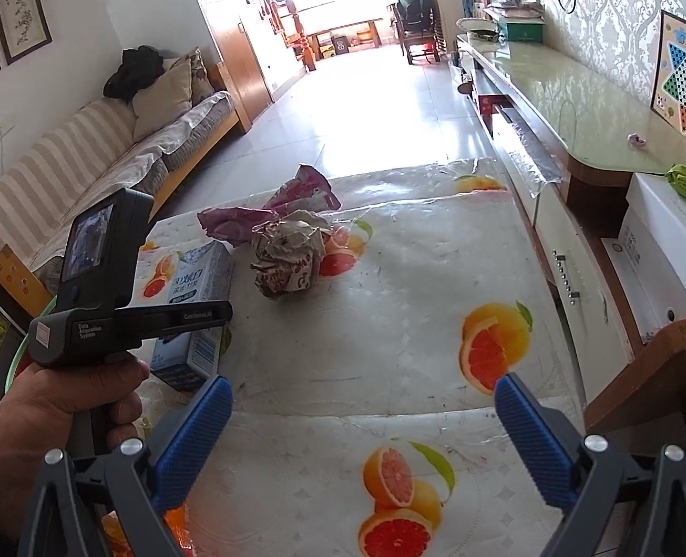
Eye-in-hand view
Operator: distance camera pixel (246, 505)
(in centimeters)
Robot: 17.1
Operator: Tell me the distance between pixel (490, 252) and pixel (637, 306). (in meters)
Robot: 0.325
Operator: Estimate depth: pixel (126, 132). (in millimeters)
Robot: 1611
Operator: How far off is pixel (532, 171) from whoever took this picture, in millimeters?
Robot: 590
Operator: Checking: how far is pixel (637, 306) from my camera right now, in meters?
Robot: 0.329
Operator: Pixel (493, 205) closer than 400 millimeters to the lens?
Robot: Yes.
